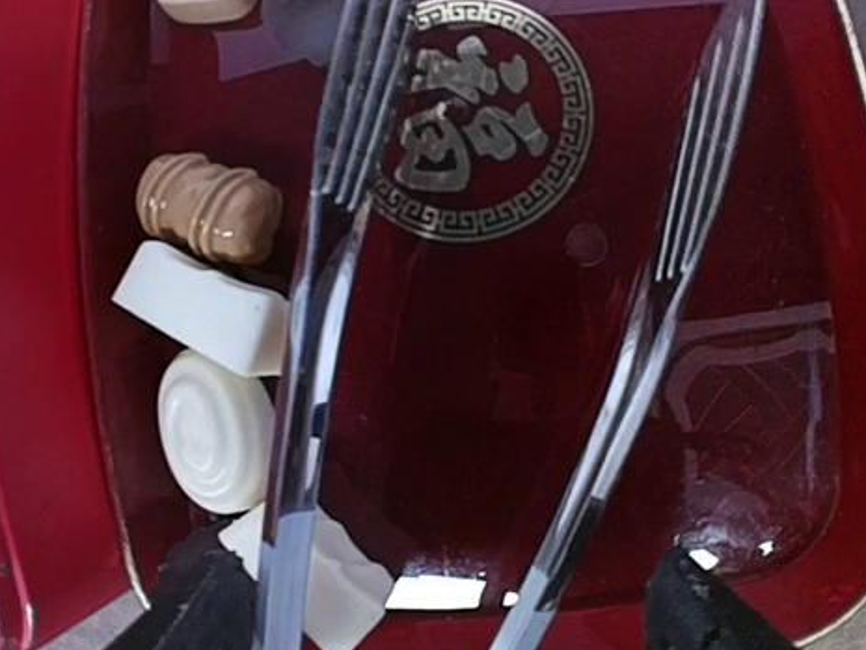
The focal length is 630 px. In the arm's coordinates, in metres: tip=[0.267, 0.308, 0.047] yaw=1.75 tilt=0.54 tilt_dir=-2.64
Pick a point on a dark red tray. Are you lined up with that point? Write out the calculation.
Dark red tray: pixel (799, 179)
Where the gripper would land: (476, 519)
Gap right in the image ≈ 0.073 m
Gap up in the image ≈ 0.070 m
Image right, in the arm's axes = (cos(yaw), sin(yaw)) = (cos(1.75), sin(1.75)) = (-0.178, 0.984)
Image up, in the arm's axes = (-sin(yaw), cos(yaw)) = (-0.984, -0.178)
Move = gap right × image right + gap up × image up = 0.073 × (-0.178, 0.984) + 0.070 × (-0.984, -0.178) = (-0.082, 0.059) m
Target = tip + move = (0.267, 0.308) + (-0.082, 0.059) = (0.185, 0.367) m
Length of the move = √((-0.082)² + 0.059²) = 0.101 m
Lined up (within 0.02 m)? 0.101 ≥ 0.02, so no
